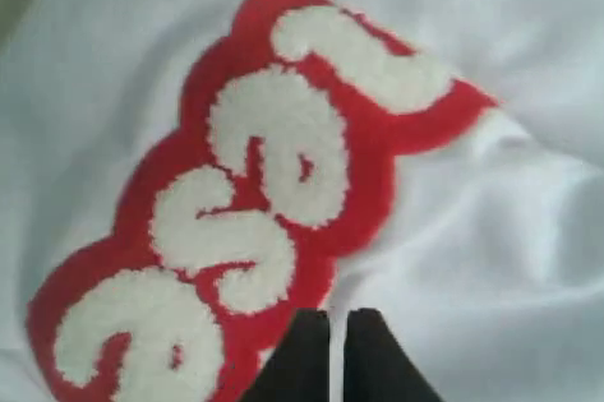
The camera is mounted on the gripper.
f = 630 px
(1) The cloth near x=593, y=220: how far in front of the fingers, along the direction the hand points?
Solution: 64mm
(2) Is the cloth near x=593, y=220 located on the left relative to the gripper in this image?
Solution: Nope
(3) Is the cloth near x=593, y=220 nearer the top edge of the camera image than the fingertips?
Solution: Yep
